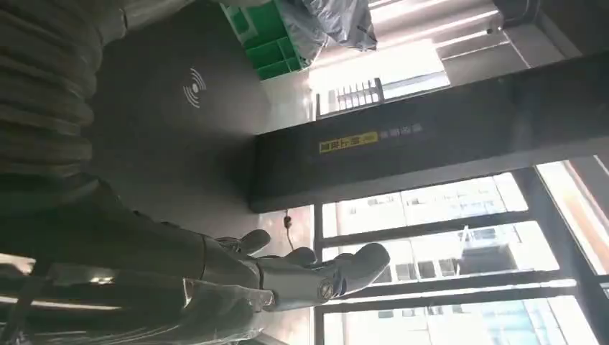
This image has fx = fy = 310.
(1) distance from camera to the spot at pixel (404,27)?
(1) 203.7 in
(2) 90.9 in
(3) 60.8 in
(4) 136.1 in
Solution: 4
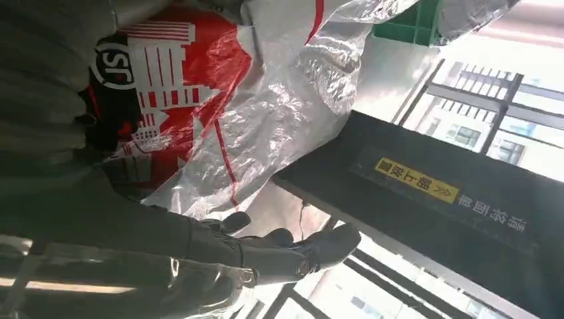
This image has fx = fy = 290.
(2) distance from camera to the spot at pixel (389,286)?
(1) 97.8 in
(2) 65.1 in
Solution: 1
